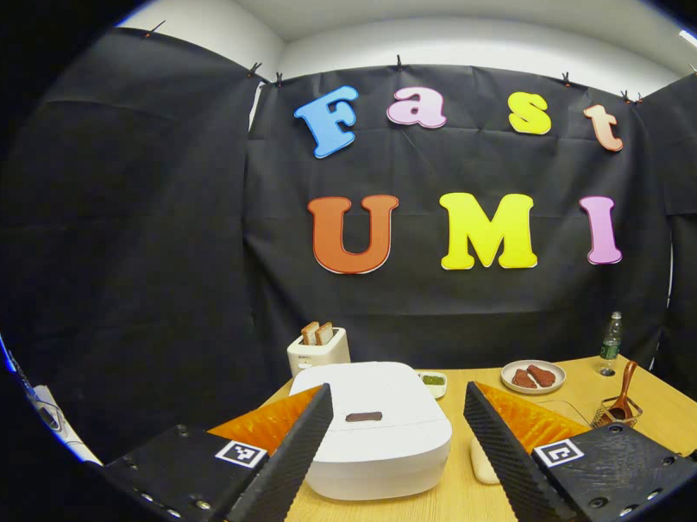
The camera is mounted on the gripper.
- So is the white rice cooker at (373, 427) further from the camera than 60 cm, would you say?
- nope
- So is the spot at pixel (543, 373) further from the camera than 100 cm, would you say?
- nope
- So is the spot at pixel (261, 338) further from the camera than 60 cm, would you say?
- yep
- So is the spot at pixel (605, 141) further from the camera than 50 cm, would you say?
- yep
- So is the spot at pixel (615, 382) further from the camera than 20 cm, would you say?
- yep
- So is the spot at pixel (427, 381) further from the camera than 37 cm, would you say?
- yep
